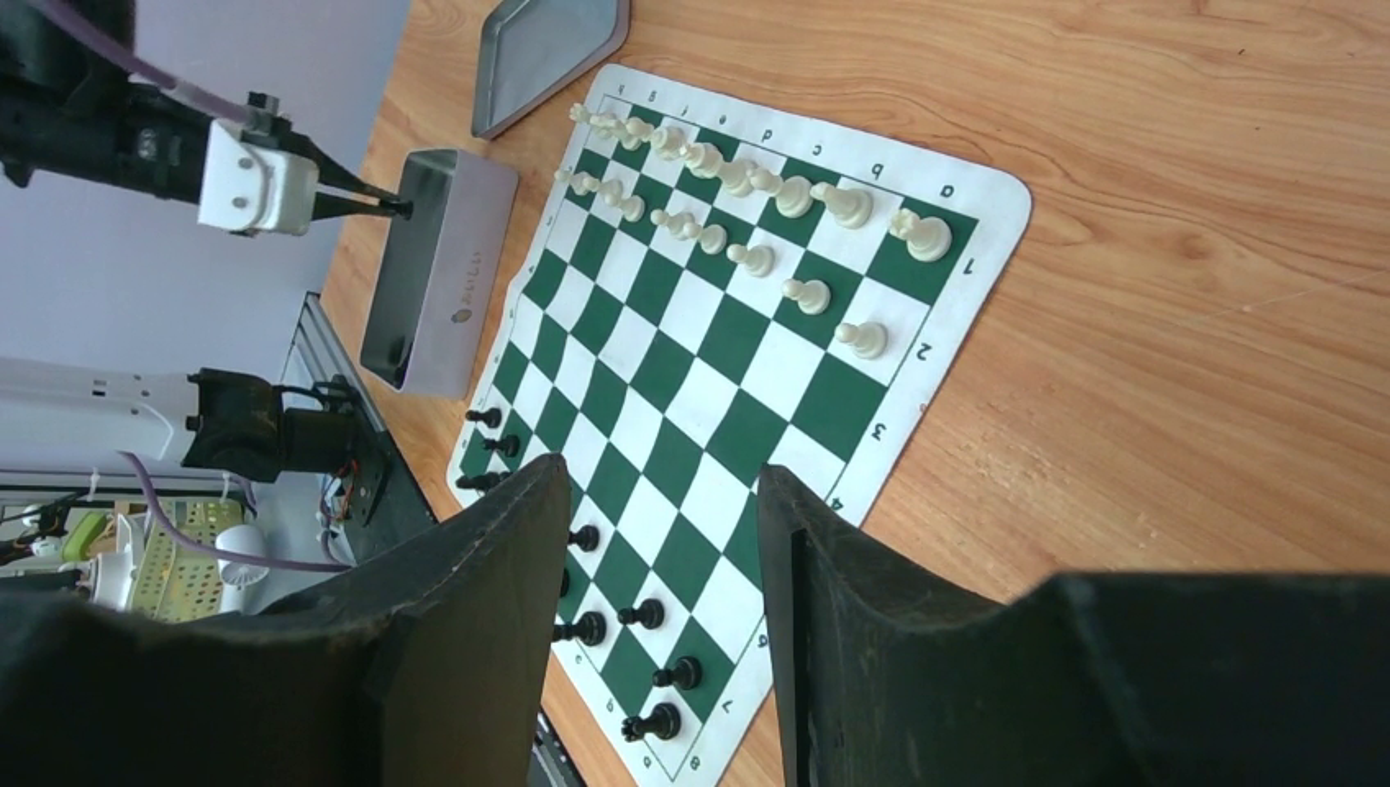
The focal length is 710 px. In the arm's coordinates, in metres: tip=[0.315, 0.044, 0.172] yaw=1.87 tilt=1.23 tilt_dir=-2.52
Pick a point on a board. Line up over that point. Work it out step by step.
Board: at (667, 376)
Spot straight below the gripper: (964, 506)
Error right in the picture ≈ -0.159 m
Error up in the picture ≈ 0.079 m
Picture right, in the arm's axes = (cos(yaw), sin(yaw)) = (cos(1.87), sin(1.87)) = (-0.295, 0.956)
Picture up, in the arm's axes = (-sin(yaw), cos(yaw)) = (-0.956, -0.295)
Move = error right * picture right + error up * picture up = -0.159 * (-0.295, 0.956) + 0.079 * (-0.956, -0.295) = (-0.029, -0.175) m
Goal = tip + move = (0.315, 0.044) + (-0.029, -0.175) = (0.286, -0.131) m
Length of the move = sqrt((-0.029)^2 + (-0.175)^2) = 0.177 m
Lined up already (within 0.02 m)? 0.177 >= 0.02, so no
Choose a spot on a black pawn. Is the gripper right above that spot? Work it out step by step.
Black pawn: at (658, 725)
Spot straight below the gripper: (964, 506)
Error right in the picture ≈ -0.163 m
Error up in the picture ≈ -0.100 m
Picture right, in the arm's axes = (cos(yaw), sin(yaw)) = (cos(1.87), sin(1.87)) = (-0.295, 0.956)
Picture up, in the arm's axes = (-sin(yaw), cos(yaw)) = (-0.956, -0.295)
Move = error right * picture right + error up * picture up = -0.163 * (-0.295, 0.956) + (-0.100) * (-0.956, -0.295) = (0.144, -0.126) m
Goal = tip + move = (0.315, 0.044) + (0.144, -0.126) = (0.459, -0.082) m
Length of the move = sqrt(0.144^2 + (-0.126)^2) = 0.191 m
Lined up (within 0.02 m)? 0.191 >= 0.02, so no
